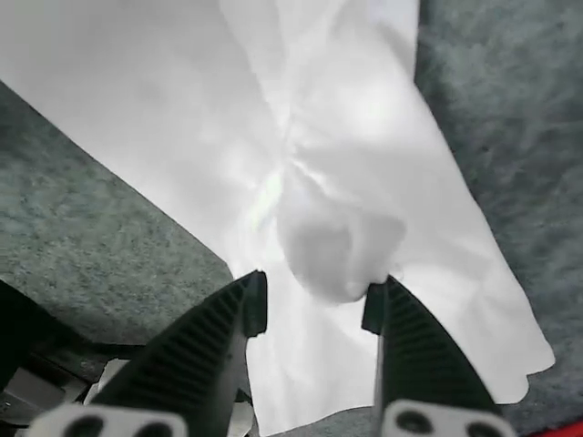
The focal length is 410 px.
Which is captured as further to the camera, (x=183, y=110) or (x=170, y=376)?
(x=183, y=110)

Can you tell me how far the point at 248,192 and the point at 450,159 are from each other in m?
0.08

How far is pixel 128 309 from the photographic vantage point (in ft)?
0.74

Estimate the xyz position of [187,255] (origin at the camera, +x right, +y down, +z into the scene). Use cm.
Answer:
(-5.3, 1.7, 19.3)

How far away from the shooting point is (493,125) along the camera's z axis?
0.14 meters

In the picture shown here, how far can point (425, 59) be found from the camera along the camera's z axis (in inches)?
4.97

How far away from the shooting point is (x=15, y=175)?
174mm

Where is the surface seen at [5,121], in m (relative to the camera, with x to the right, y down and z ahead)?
(-0.113, -0.037, 0.157)

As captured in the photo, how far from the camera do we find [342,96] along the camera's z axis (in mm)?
132

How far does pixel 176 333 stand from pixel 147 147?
0.279 ft

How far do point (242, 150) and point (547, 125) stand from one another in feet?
0.34

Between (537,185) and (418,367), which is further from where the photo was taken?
(537,185)

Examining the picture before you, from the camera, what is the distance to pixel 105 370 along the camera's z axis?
252 millimetres

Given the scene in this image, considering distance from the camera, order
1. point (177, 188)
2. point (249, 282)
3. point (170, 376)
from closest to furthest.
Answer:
point (170, 376) → point (249, 282) → point (177, 188)

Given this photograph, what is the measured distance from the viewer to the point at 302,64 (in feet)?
0.42

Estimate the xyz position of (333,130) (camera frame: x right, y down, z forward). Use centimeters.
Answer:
(1.1, -3.0, 13.9)

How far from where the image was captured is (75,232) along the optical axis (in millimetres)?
191

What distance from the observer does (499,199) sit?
15.5 cm

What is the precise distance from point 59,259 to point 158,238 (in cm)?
5.8

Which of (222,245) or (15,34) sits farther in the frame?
(222,245)

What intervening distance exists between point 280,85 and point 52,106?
84 millimetres

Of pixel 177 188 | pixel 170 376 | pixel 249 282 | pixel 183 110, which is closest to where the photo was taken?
pixel 170 376

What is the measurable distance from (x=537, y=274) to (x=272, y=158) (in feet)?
0.41
